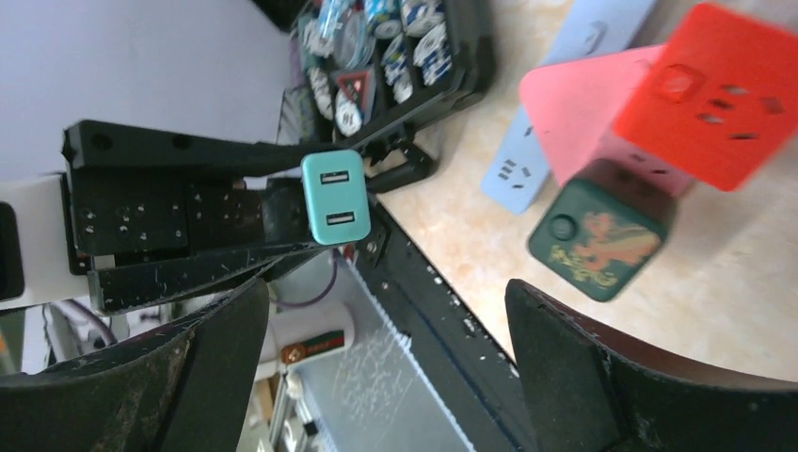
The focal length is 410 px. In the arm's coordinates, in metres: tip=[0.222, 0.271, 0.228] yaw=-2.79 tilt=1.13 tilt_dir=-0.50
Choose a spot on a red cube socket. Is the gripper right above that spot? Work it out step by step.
Red cube socket: pixel (708, 115)
Going straight down, the gripper lands at: (573, 251)
Error right in the image ≈ 0.057 m
Error up in the image ≈ 0.065 m
Image right, in the arm's axes = (cos(yaw), sin(yaw)) = (cos(-2.79), sin(-2.79)) = (-0.939, -0.344)
Image up, in the arm's axes = (-sin(yaw), cos(yaw)) = (0.344, -0.939)
Move = error right × image right + error up × image up = 0.057 × (-0.939, -0.344) + 0.065 × (0.344, -0.939) = (-0.031, -0.081) m
Goal = tip + move = (0.222, 0.271) + (-0.031, -0.081) = (0.191, 0.190) m
Length of the move = √((-0.031)² + (-0.081)²) = 0.087 m
Lined up (within 0.02 m)? 0.087 ≥ 0.02, so no
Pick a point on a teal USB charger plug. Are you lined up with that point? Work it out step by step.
Teal USB charger plug: pixel (333, 178)
Going straight down, the gripper lands at: (573, 251)
Error right in the image ≈ -0.040 m
Error up in the image ≈ 0.038 m
Image right, in the arm's axes = (cos(yaw), sin(yaw)) = (cos(-2.79), sin(-2.79)) = (-0.939, -0.344)
Image up, in the arm's axes = (-sin(yaw), cos(yaw)) = (0.344, -0.939)
Move = error right × image right + error up × image up = -0.040 × (-0.939, -0.344) + 0.038 × (0.344, -0.939) = (0.051, -0.022) m
Goal = tip + move = (0.222, 0.271) + (0.051, -0.022) = (0.273, 0.249) m
Length of the move = √(0.051² + (-0.022)²) = 0.056 m
Lined up (within 0.02 m)? 0.056 ≥ 0.02, so no
